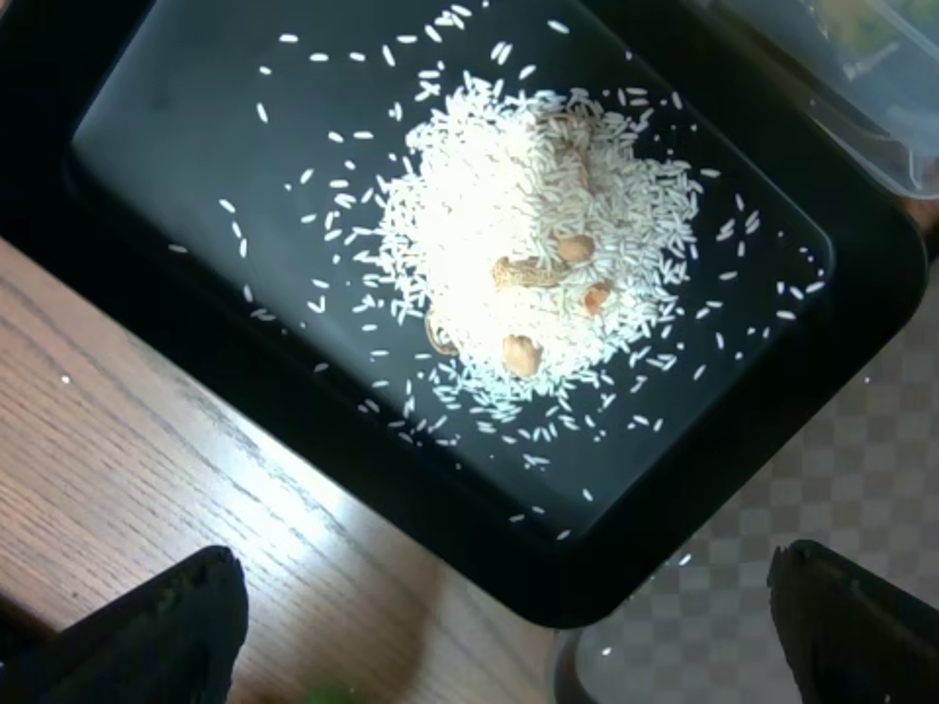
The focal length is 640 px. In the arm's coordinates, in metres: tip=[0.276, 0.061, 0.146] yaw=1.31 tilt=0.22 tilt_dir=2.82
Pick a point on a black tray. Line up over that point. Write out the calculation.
Black tray: at (100, 145)
Where the gripper would land: (496, 350)
Offset right in the picture ≈ -0.144 m
Offset up in the picture ≈ 0.074 m
Picture right, in the arm's axes = (cos(yaw), sin(yaw)) = (cos(1.31), sin(1.31)) = (0.258, 0.966)
Picture up, in the arm's axes = (-sin(yaw), cos(yaw)) = (-0.966, 0.258)
Move = offset right * picture right + offset up * picture up = -0.144 * (0.258, 0.966) + 0.074 * (-0.966, 0.258) = (-0.109, -0.120) m
Goal = tip + move = (0.276, 0.061) + (-0.109, -0.120) = (0.167, -0.059) m
Distance to move = sqrt((-0.109)^2 + (-0.120)^2) = 0.162 m
Lined up before the move (within 0.02 m)? 0.162 >= 0.02, so no
